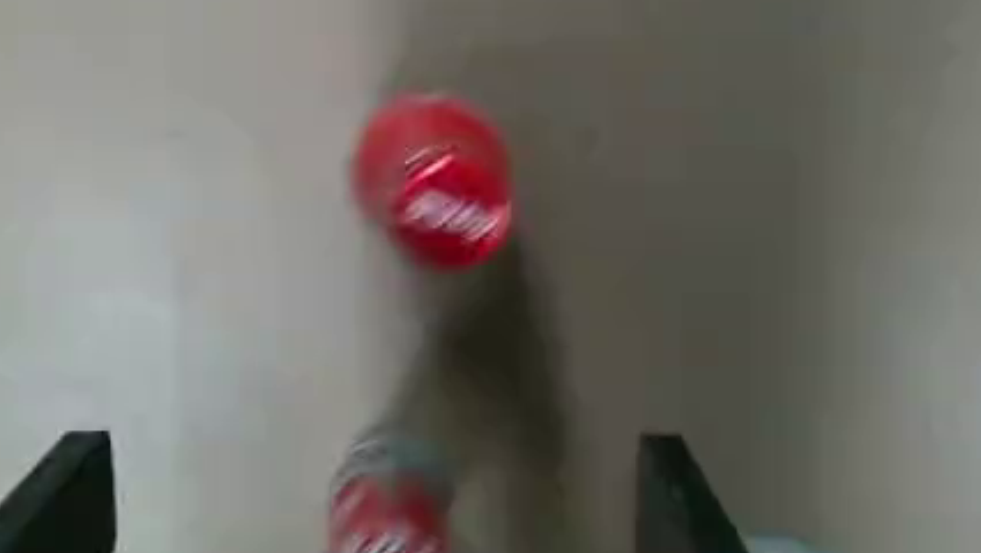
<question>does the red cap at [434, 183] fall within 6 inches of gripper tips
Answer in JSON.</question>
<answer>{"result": true}</answer>
